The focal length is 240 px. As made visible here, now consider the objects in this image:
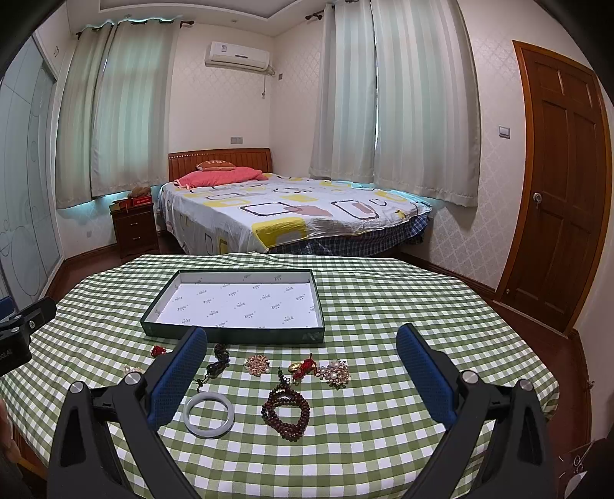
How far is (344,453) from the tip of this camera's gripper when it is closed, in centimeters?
19.7

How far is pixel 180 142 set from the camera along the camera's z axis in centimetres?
217.0

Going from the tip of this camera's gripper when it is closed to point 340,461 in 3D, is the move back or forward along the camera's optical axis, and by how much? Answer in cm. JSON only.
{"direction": "forward", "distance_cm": 5.9}

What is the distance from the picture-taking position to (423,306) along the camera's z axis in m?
0.472

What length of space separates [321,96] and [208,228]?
6.020 ft

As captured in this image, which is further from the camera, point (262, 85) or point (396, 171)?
point (262, 85)

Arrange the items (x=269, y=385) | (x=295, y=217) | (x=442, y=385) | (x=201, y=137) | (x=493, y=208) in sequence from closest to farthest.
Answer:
(x=442, y=385)
(x=269, y=385)
(x=295, y=217)
(x=493, y=208)
(x=201, y=137)

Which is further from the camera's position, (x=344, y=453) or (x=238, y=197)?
(x=238, y=197)

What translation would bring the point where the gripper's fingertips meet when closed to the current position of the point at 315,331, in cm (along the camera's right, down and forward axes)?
(2.4, 7.2, 23.4)

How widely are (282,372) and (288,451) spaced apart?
0.421 ft

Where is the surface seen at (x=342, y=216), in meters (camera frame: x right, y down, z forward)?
(0.199, -0.220, 1.068)

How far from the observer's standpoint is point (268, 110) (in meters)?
2.699

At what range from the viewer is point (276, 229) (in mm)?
797

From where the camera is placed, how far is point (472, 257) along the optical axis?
139.7 cm

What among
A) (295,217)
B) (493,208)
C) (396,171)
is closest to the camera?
(295,217)

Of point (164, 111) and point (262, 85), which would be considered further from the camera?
point (262, 85)

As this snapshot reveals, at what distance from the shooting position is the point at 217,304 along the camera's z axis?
0.464m

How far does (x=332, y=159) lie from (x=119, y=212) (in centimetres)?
209.5

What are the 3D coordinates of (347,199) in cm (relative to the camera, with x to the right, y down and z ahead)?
(28.2, -37.9, 134.6)

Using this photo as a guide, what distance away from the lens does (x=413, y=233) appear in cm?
146.3

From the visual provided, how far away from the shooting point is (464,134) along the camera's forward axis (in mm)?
1101

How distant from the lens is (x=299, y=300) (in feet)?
1.615

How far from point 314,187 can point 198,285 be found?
146.2 cm

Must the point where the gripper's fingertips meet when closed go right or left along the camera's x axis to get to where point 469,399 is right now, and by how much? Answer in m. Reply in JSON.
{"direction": "right", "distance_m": 0.055}

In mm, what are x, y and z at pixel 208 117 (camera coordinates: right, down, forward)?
(-1094, -1750, 2262)

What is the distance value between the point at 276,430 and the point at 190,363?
0.209 metres

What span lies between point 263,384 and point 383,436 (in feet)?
0.584
